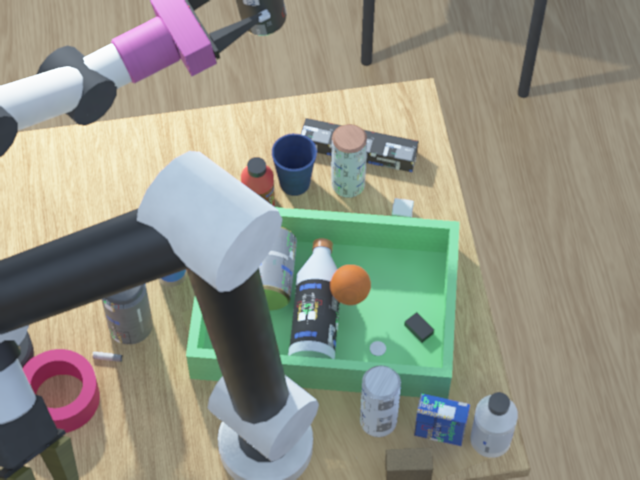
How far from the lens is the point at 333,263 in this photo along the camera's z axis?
2.345m

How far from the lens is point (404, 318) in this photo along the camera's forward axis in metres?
2.351

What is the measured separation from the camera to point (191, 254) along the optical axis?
5.207 ft

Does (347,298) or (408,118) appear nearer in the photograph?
(347,298)

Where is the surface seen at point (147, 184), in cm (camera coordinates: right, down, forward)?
(-27.3, -8.8, 247.6)

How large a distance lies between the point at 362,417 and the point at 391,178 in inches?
17.14

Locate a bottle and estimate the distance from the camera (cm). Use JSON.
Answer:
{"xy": [259, 179], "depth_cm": 237.6}

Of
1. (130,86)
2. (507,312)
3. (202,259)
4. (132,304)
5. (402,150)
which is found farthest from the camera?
(130,86)

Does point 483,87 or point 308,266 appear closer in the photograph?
point 308,266

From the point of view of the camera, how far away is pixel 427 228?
235.3 centimetres

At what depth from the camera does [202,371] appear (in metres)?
2.277

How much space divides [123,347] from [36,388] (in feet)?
0.463

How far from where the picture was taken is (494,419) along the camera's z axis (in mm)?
2156

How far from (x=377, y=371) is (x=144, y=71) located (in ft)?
1.714

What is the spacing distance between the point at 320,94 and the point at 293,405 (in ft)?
2.209

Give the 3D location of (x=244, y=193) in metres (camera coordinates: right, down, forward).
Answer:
(-0.077, -0.047, 1.595)

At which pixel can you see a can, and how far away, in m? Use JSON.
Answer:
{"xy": [380, 400], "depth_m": 2.144}

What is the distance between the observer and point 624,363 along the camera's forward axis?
333.3 cm

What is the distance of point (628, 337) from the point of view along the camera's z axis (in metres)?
3.365
